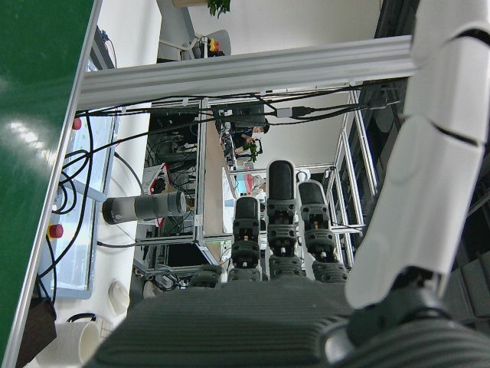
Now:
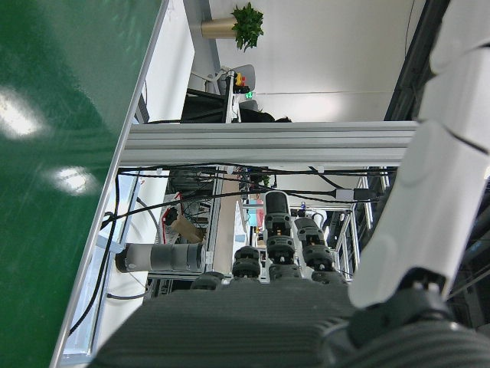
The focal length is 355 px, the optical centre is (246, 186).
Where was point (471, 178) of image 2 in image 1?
moved
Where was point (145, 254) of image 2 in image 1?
[130, 205]
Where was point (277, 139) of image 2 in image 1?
[222, 70]
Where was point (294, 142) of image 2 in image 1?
[236, 70]
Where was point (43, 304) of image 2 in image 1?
[25, 179]
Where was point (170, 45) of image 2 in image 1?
[134, 10]
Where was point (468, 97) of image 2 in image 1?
moved
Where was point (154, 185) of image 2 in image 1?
[133, 146]
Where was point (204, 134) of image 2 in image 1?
[158, 72]
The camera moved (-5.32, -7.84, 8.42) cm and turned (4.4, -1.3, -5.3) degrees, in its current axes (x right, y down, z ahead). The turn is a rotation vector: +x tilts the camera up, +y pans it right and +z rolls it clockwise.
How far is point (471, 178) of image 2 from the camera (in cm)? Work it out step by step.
In image 1: it moved, so can't triangulate
Depth by eye ≈ 8.7 cm
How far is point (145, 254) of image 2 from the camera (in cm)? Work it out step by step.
In image 1: (130, 205)
Lens distortion: small
With the camera's turn undone = (130, 205) rotated by (-4.4, 1.3, 5.3) degrees = (136, 222)
Parallax in y = 222 − 254 = -32 px
Pixels from centre = 222 − 186 = 36 px
Depth = (focal length × move down − pixels from centre × move ahead) ÷ parallax = (355 × (-7.84) − 36 × 8.42) ÷ (-32) = (-2783.2 − 303.12) ÷ (-32) = -3086.32 ÷ (-32) = 96.4 cm
